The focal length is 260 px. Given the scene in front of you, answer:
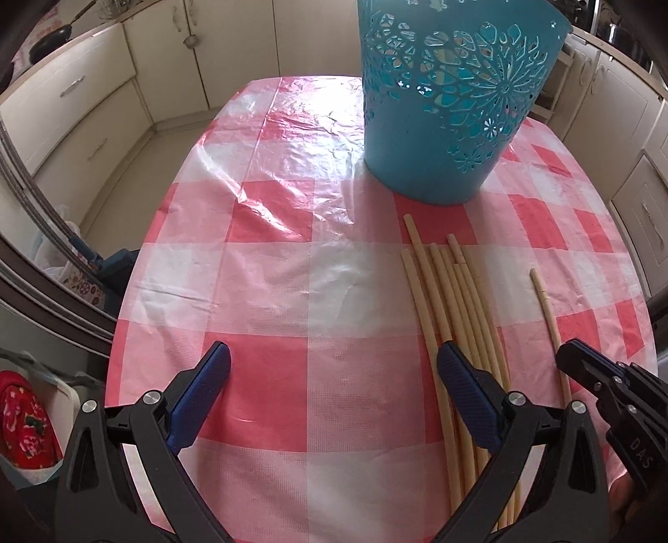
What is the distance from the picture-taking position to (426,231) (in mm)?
157

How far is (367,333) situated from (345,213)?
0.08 meters

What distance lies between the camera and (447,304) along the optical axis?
0.437 ft

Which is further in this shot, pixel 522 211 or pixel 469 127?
pixel 522 211

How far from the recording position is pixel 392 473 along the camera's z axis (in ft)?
0.29

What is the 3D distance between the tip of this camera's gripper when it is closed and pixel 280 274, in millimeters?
45

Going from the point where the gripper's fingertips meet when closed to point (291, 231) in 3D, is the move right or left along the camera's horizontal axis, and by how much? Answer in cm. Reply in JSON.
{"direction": "left", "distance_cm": 2.5}

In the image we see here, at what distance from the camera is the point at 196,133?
38.40 inches

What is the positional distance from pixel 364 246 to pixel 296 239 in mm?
41

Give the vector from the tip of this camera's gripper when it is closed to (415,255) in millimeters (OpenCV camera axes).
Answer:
(50, -44, 18)

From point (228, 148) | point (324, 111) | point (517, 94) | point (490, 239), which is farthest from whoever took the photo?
point (324, 111)

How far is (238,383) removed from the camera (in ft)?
0.36

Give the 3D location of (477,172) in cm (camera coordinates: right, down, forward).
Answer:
(9.6, -6.5, 14.0)

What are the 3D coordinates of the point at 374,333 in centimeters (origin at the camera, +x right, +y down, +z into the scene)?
(2.1, 3.1, 12.5)

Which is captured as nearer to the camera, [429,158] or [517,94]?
[517,94]

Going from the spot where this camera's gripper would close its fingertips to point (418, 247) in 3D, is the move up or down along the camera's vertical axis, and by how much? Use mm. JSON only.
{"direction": "up", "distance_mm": 49}

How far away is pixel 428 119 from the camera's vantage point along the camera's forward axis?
113 mm

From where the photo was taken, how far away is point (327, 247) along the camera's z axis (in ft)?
0.49

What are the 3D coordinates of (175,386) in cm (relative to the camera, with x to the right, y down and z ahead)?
(-5.6, 4.1, 7.3)

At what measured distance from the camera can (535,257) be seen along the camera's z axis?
0.488 ft

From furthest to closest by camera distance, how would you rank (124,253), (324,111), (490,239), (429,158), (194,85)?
1. (194,85)
2. (124,253)
3. (324,111)
4. (490,239)
5. (429,158)

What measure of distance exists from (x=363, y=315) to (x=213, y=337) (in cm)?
7.9

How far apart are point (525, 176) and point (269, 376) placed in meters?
0.28

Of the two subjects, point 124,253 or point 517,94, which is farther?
point 124,253

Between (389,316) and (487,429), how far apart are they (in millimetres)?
77

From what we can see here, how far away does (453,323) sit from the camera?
0.415 feet

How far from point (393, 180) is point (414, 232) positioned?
0.04 m
